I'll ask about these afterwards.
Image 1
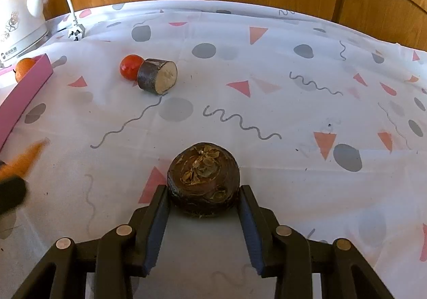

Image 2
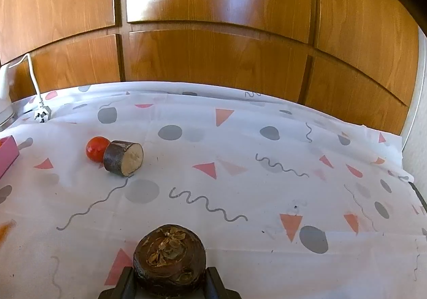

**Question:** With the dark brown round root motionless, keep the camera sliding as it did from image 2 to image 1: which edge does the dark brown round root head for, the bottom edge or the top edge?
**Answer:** the top edge

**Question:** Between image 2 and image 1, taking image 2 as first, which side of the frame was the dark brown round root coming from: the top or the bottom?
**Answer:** the bottom

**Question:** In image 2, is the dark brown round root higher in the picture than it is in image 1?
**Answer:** no

